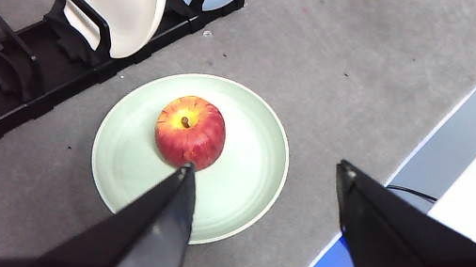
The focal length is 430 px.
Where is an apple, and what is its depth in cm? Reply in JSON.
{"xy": [190, 132], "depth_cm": 41.9}
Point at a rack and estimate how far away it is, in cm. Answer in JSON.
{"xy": [14, 74], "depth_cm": 47.7}
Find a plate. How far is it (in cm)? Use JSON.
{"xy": [245, 183], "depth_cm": 45.1}
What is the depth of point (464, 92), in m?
0.588
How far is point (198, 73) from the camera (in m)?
0.544
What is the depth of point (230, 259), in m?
0.410
